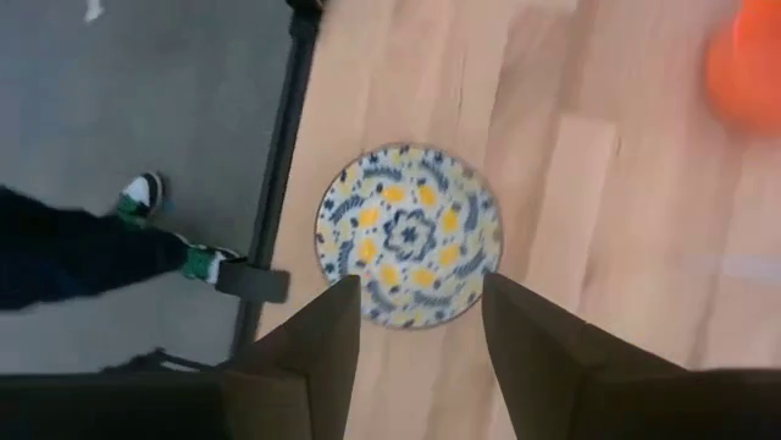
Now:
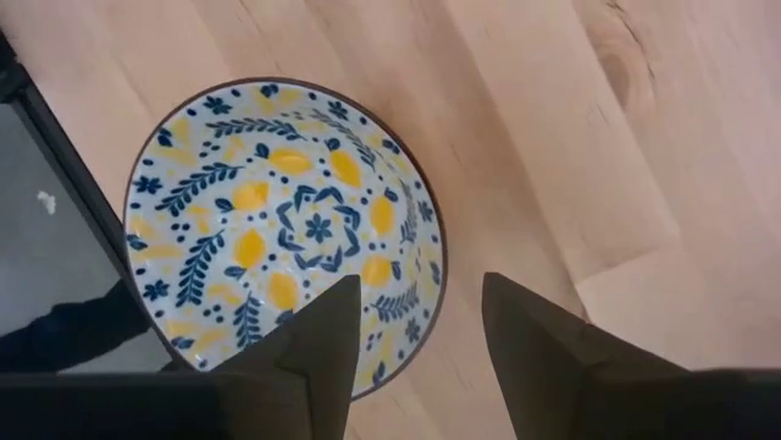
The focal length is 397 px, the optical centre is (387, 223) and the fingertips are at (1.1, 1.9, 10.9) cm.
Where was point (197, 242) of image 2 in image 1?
[355, 195]
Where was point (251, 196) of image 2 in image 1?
[392, 194]
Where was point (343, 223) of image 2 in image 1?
[424, 242]
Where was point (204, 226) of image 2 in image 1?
[364, 190]
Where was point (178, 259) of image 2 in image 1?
[344, 197]
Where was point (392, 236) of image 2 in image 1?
[446, 267]
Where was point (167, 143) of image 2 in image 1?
[401, 152]
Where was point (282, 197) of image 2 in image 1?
[405, 206]
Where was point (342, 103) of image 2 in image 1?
[491, 203]
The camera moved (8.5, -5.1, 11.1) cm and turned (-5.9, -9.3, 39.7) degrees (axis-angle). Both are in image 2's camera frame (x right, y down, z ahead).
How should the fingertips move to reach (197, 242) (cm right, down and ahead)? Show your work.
Same point in image 1: (355, 195)
Lens distortion: small
With the camera's turn undone = (355, 195) rotated by (5.9, 9.3, -39.7) degrees = (390, 162)
Shift in x = 390 - 197 = 193 px
Pixels from centre = 390 - 387 = 3 px
Depth = (focal length × move right - pixels from centre × move ahead) / shift = (397 × 8.5 - 3 × 11.1) / 193 = (3374.5 - 33.3) / 193 = 3341.2 / 193 = 17.3 cm
Right of the camera = (x - centre x) × depth / focal length = (197 - 387) × 17.3 / 397 = -8.3 cm
Down from the camera = (y - centre y) × depth / focal length = (242 - 223) × 17.3 / 397 = 0.8 cm
Offset = (right, down, depth) - fingertips = (-8.3, 0.8, 17.3) - (1.1, 1.9, 10.9) = (-9.4, -1.1, 6.4) cm
Between the fingers? no
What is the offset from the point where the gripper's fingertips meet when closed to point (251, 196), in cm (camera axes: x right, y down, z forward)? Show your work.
Same point in image 1: (392, 194)
Lens distortion: small
With the camera's turn undone = (392, 194) rotated by (5.9, 9.3, -39.7) degrees = (418, 137)
Shift in x = 418 - 251 = 167 px
Pixels from centre = 418 - 387 = 31 px
Depth = (focal length × move right - pixels from centre × move ahead) / shift = (397 × 8.5 - 31 × 11.1) / 167 = (3374.5 - 344.1) / 167 = 3030.4 / 167 = 18.1 cm
Right of the camera = (x - centre x) × depth / focal length = (251 - 387) × 18.1 / 397 = -6.2 cm
Down from the camera = (y - centre y) × depth / focal length = (196 - 223) × 18.1 / 397 = -1.2 cm
Offset = (right, down, depth) - fingertips = (-6.2, -1.2, 18.1) - (1.1, 1.9, 10.9) = (-7.3, -3.1, 7.2) cm
Between the fingers? no
